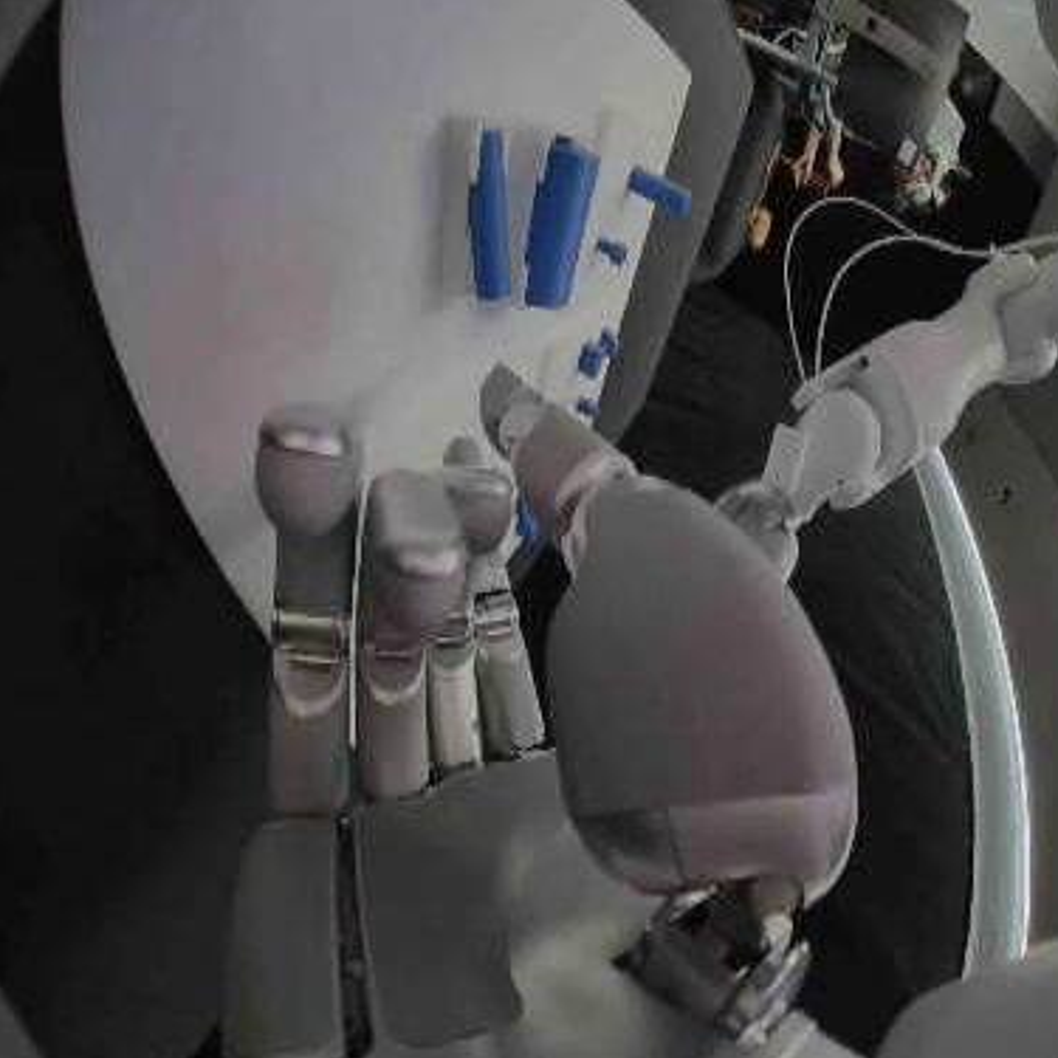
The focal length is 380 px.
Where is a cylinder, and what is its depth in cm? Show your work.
Position in the image: (560, 218)
Endpoints: (539, 307), (575, 144)
Size in pixels = √((575 - 539)² + (307 - 144)²) = 167 px
Physical size ≈ 6.2 cm
Depth = focal length · physical size / size in pixels = 380 · 6.2 / 167 = 14.1 cm
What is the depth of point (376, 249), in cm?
10.6
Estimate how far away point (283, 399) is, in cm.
10.3
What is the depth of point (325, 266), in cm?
9.3
